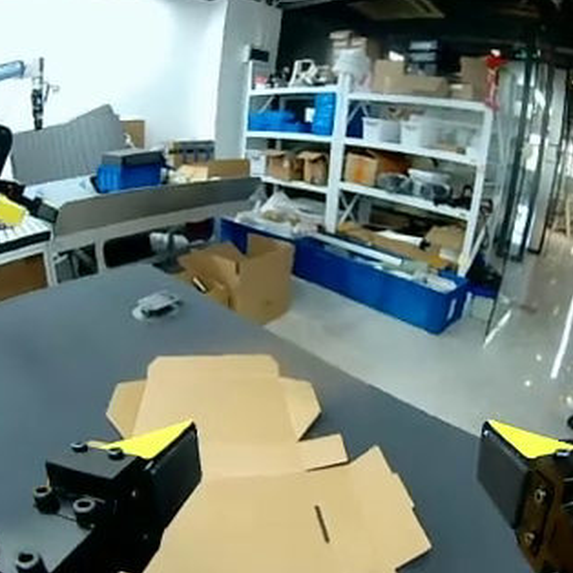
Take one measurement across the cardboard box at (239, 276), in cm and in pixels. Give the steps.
Actual size ≈ 57.6 cm
Edges: (191, 272), (289, 281)
Size in the image = √((289 − 191)² + (281 − 272)²) = 98 px
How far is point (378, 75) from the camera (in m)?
2.429
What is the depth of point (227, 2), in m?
2.815
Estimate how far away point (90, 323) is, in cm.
58.0
